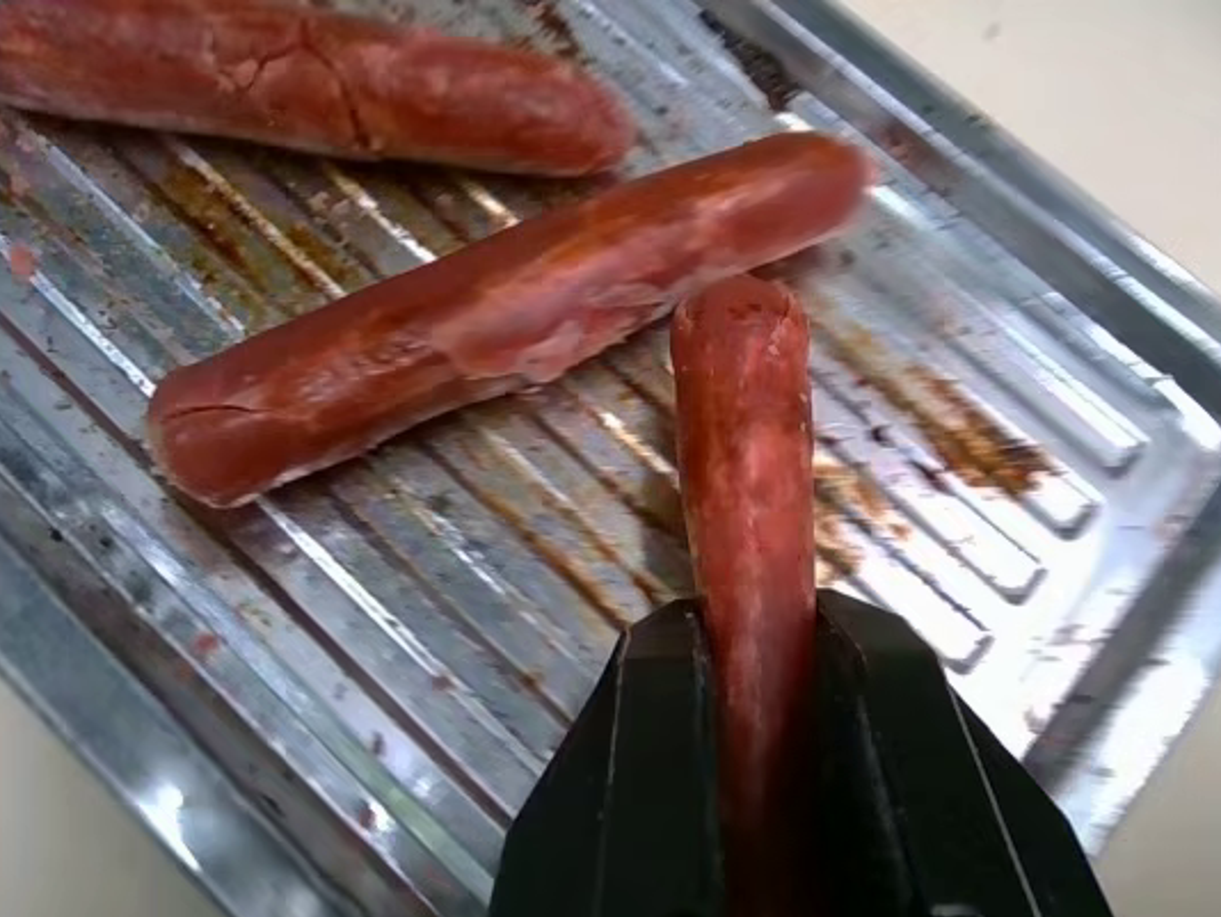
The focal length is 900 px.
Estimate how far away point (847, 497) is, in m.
0.127
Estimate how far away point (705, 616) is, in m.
0.092
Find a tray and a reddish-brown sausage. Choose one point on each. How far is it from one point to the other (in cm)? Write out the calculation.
Tray: pixel (325, 680), depth ≈ 10.6 cm
Reddish-brown sausage: pixel (504, 314), depth ≈ 11.1 cm
Offset in the image plane ≈ 4.9 cm
Depth offset = 11.1 - 10.6 = 0.5 cm
Distance = sqrt(offset in the image plane^2 + depth offset^2) = sqrt(4.9^2 + 0.5^2) = 4.9 cm
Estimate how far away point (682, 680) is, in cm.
7.7
